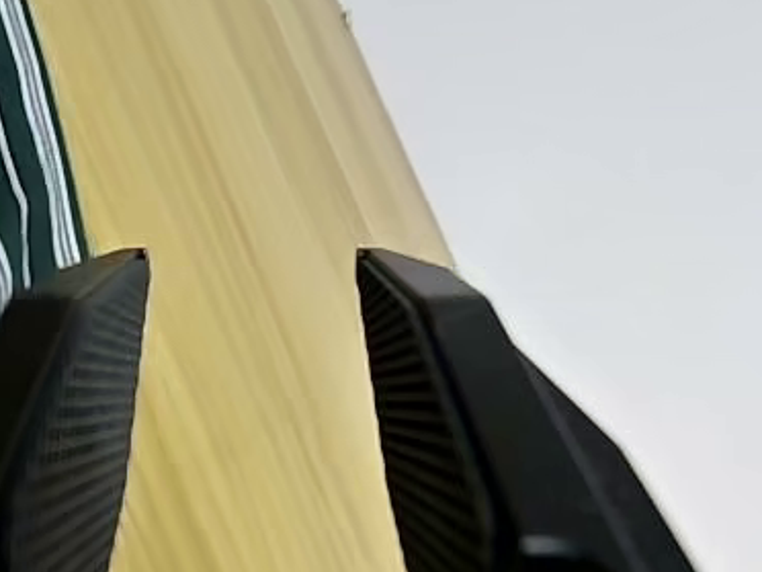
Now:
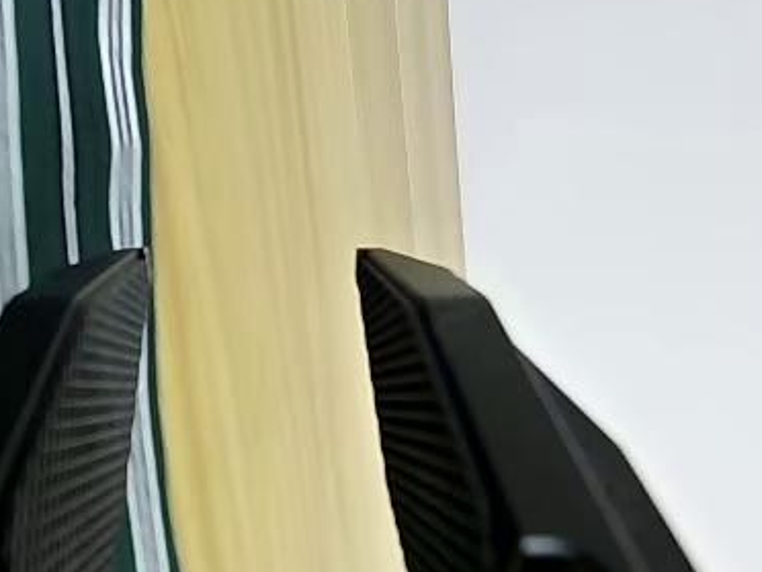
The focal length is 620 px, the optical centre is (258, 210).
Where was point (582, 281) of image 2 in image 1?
[600, 316]
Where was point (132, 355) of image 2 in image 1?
on the gripper
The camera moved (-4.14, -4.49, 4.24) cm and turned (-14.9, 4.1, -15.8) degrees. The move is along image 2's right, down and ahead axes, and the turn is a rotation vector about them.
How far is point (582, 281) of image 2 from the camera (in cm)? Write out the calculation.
In image 1: (600, 316)
Lens distortion: small
Without the rotation = (600, 316) rotated by (14.9, -4.1, 15.8) degrees = (519, 233)
Disparity in x = 519 - 582 = -63 px
Pixels from centre = 519 - 258 = 261 px
Depth = (focal length * move right - pixels from centre * move ahead) / disparity = (620 * (-4.14) - 261 * 4.24) / (-63) = (-2566.8 - 1106.64) / (-63) = -3673.44 / (-63) = 58.3 cm
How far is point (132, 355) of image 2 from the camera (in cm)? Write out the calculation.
In image 1: it moves with the camera, so can't triangulate
Depth: about 9.2 cm
